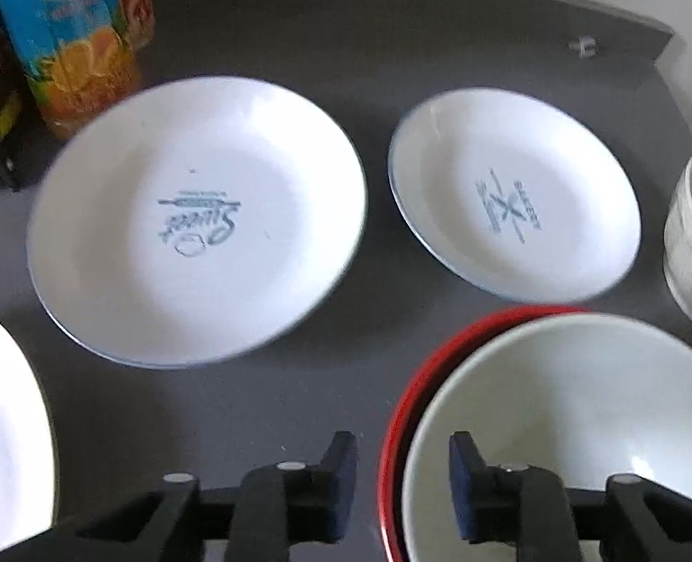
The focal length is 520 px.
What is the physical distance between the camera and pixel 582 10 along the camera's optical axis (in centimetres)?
42.0

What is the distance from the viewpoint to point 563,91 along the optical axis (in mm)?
413

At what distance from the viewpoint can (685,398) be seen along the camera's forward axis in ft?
0.579

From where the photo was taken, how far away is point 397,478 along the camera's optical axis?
185 millimetres

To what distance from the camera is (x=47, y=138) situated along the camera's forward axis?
34.5cm

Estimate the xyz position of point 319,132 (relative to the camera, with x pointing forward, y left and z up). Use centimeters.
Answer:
(31.8, 1.8, 9.3)

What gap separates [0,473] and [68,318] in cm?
9.9

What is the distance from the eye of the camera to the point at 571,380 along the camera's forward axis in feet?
0.661

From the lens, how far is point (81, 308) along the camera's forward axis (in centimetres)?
26.2

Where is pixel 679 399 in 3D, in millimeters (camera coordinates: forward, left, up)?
(179, -138, -48)

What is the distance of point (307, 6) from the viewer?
0.426 m

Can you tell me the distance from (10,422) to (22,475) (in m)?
0.031

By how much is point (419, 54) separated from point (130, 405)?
0.352 m

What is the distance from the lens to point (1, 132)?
11.81 inches

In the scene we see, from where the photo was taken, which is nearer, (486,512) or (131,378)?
(486,512)

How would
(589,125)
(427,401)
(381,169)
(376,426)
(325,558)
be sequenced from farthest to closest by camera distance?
(589,125) > (381,169) > (376,426) > (325,558) > (427,401)

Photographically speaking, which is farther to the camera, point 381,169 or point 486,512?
point 381,169

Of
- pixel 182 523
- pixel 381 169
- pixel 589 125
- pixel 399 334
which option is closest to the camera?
pixel 182 523

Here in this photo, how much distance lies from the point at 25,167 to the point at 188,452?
25.1cm

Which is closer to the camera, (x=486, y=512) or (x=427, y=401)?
(x=486, y=512)

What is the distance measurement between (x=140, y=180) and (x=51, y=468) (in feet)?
0.628

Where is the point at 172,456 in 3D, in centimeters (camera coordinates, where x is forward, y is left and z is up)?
(25.3, 9.4, -9.1)

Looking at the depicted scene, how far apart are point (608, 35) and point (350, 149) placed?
345mm
